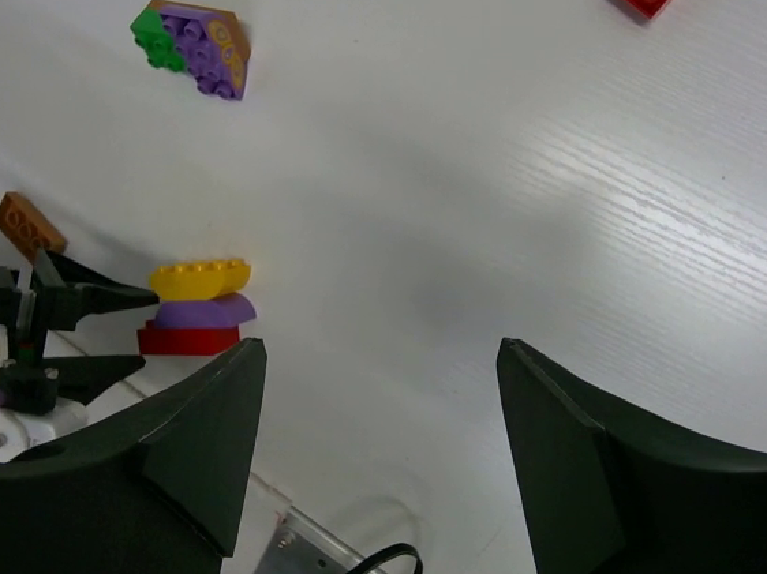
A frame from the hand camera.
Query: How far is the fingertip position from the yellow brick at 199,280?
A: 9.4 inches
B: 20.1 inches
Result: A
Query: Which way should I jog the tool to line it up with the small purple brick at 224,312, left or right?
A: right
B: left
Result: B
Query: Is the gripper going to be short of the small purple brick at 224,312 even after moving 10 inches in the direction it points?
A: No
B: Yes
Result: A
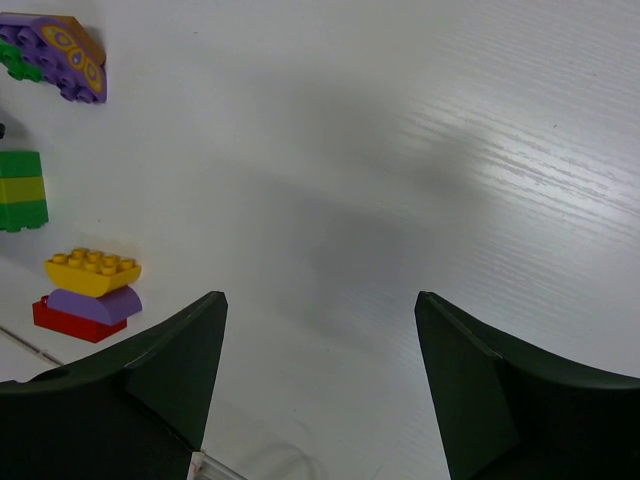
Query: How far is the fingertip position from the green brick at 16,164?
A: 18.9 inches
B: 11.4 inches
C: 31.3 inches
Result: B
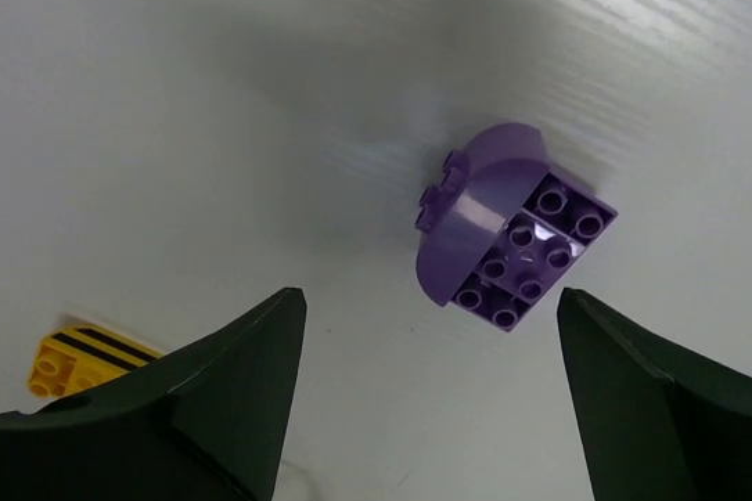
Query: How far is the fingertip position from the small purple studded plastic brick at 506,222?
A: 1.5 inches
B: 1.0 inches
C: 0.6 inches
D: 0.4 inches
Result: A
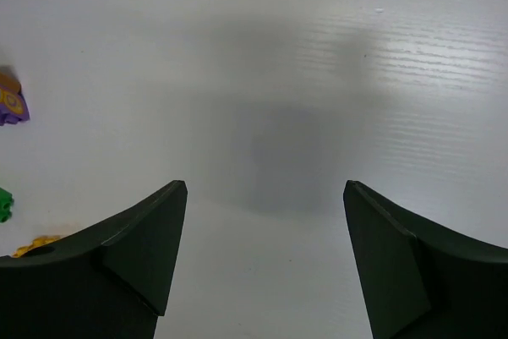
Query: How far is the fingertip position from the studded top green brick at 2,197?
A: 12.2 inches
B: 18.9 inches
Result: A
